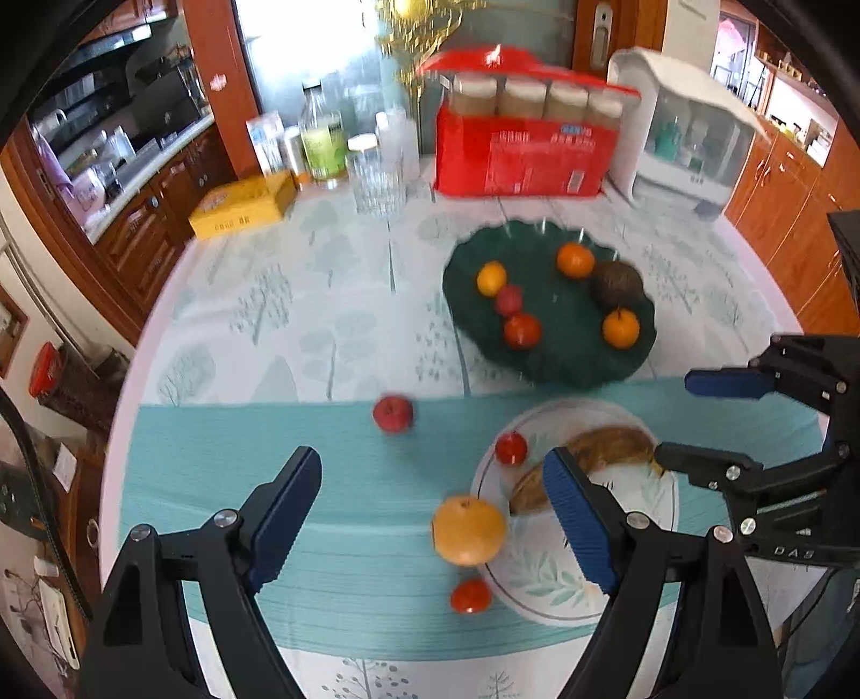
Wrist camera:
The depth of the small red tomato seen at 471,594 is 19.0 centimeters.
The camera sees the dark green plate seen at 565,355 at a depth of 30.5 centimeters.
The white plate seen at 557,557 is at a depth of 21.7 centimeters.
Of the yellow box seen at 245,207 and the red apple seen at 394,413, the more remote from the camera is the yellow box.
